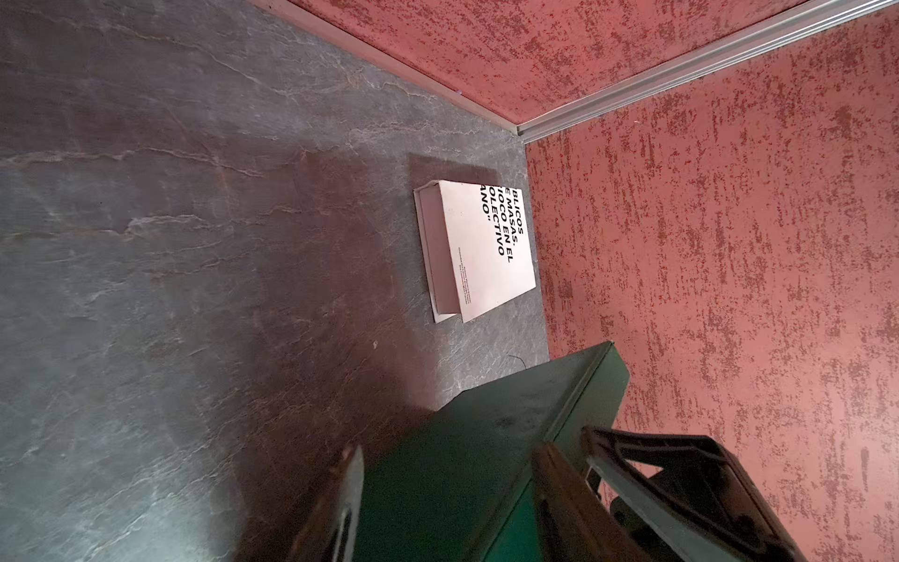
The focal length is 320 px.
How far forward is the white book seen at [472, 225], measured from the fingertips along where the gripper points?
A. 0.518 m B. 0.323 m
B.
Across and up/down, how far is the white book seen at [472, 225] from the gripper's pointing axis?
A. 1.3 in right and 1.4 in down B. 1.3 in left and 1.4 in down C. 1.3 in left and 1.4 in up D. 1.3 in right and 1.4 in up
A.
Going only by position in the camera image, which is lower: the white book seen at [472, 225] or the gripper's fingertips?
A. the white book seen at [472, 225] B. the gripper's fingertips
B.
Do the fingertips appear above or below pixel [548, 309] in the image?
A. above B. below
B.
